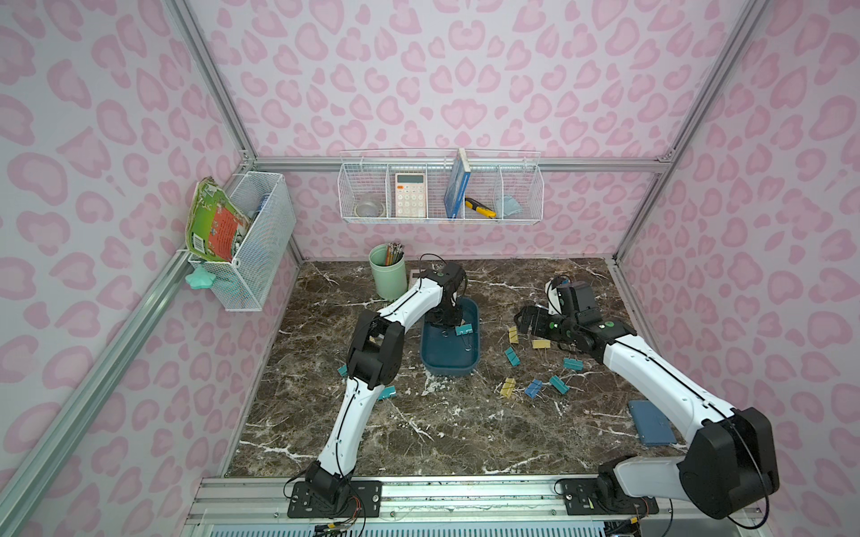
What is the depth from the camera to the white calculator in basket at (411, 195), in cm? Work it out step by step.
Physical span ≈ 13.3 cm
Edges: (411, 172), (411, 218)
Apparent span = 218 − 172 = 46 px
Focal length ≈ 340 px
Depth = focal length × physical span / apparent span = 340 × 13.3 / 46 = 98.3 cm
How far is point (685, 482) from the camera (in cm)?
45.9
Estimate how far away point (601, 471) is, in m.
0.69
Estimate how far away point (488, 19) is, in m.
0.74
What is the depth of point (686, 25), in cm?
74.5
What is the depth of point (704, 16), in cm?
73.0
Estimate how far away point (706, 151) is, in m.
0.87
